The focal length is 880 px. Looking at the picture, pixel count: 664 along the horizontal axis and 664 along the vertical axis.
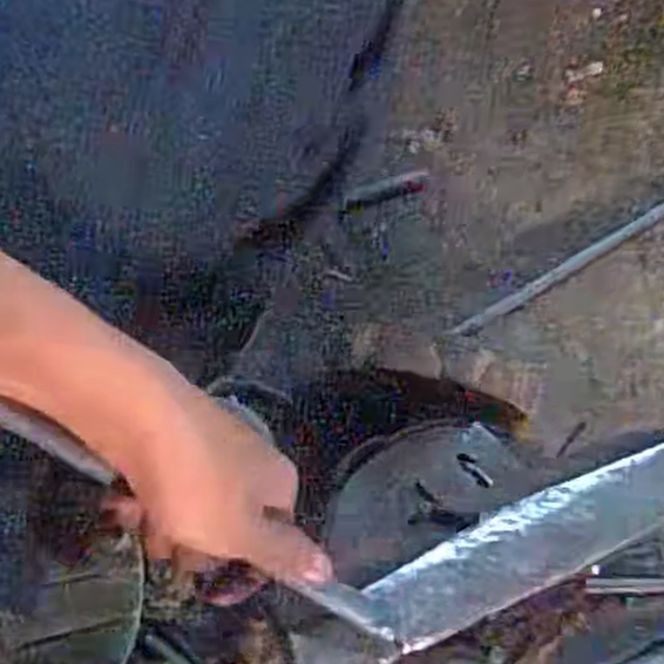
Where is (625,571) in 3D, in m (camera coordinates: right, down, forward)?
(0.268, 0.219, 0.807)

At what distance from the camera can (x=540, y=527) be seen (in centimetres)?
47.1

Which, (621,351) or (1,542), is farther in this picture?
(621,351)

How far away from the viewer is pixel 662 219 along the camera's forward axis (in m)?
0.90

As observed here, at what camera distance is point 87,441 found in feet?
1.18

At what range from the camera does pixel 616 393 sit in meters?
0.86

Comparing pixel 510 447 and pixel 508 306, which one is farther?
pixel 508 306

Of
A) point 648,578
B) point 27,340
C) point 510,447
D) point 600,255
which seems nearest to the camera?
point 27,340

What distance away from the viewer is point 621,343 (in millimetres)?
874

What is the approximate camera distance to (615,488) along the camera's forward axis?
483mm

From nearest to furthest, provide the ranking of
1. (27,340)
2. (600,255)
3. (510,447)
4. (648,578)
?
(27,340) < (510,447) < (648,578) < (600,255)

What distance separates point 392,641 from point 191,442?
0.15 m

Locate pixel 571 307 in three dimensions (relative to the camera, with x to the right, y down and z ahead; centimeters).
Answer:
(23.4, -2.3, 86.9)

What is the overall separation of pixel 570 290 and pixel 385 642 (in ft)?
1.73

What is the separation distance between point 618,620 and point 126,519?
565 millimetres

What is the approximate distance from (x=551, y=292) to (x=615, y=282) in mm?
66

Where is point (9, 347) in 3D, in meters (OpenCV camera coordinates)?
(-0.122, 0.006, 0.327)

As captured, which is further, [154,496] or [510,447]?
[510,447]

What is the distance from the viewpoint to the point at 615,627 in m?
0.79

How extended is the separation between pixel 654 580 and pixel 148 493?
59.5cm

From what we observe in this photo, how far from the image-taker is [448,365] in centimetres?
66.6

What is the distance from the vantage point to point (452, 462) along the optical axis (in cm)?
64.0

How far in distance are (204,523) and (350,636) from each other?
0.11 metres
